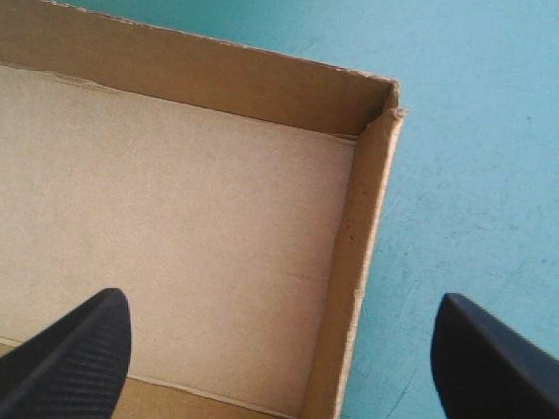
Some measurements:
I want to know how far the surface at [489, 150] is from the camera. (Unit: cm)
It's 30.5 cm away.
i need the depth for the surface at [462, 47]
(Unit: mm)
311 mm or so.
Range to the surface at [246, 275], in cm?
It's 30.7 cm away.
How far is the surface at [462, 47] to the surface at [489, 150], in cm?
Roughly 6.8 cm.
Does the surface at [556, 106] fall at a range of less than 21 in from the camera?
Yes
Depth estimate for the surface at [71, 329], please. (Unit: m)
About 0.096 m from the camera.
